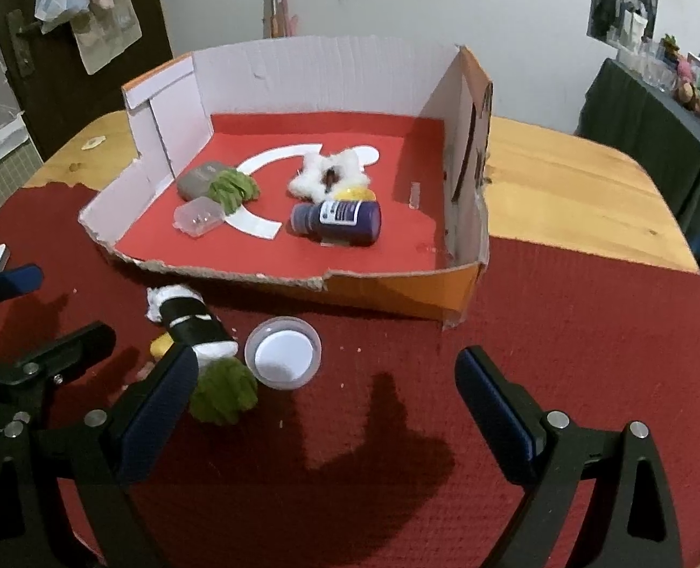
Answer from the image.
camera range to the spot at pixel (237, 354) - 18.4 cm
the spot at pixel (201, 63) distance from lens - 26.7 cm
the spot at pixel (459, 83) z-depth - 25.1 cm
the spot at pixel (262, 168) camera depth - 29.0 cm
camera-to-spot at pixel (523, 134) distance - 34.7 cm
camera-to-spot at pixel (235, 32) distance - 101.4 cm
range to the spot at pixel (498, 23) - 79.1 cm
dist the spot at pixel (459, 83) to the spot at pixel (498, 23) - 97.5 cm
